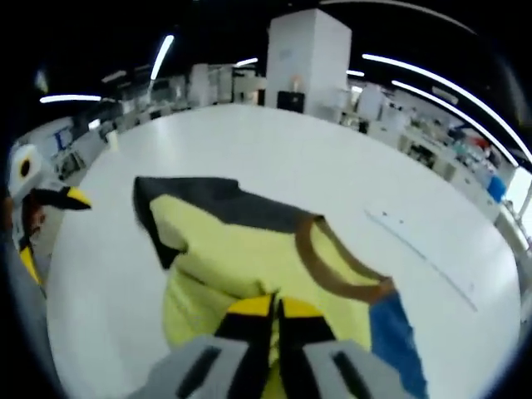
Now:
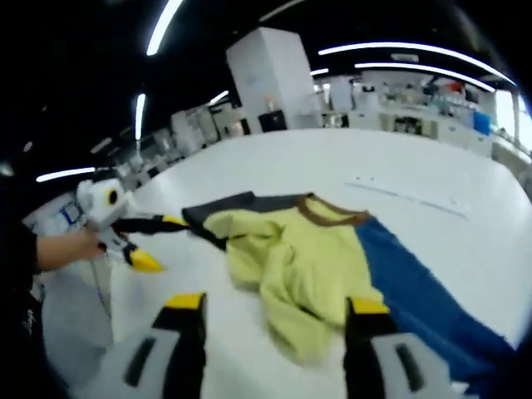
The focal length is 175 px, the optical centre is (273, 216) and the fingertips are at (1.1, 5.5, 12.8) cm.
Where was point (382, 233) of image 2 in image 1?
[401, 326]
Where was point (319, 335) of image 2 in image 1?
out of view
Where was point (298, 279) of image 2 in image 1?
out of view
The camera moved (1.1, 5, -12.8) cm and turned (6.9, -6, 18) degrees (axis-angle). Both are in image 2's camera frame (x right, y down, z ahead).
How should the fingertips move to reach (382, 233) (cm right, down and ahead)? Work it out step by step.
In image 1: (401, 326)
Lens distortion: too large to triangulate
Estimated depth ≈ 21.7 cm
Right of the camera ≈ 15.9 cm
Down from the camera ≈ 2.5 cm
Offset = (right, down, depth) - fingertips = (15.9, 2.5, 21.7) - (1.1, 5.5, 12.8) = (14.8, -3.0, 8.9) cm
Would closing now pinch that exact spot? no
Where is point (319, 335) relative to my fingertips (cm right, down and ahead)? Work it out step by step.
In image 1: out of view, so can't triangulate
Estimated depth ≈ 13.3 cm
Right of the camera ≈ 4.4 cm
Down from the camera ≈ 11.1 cm
Offset = (right, down, depth) - fingertips = (4.4, 11.1, 13.3) - (1.1, 5.5, 12.8) = (3.3, 5.6, 0.5) cm
Would closing now pinch that exact spot? no
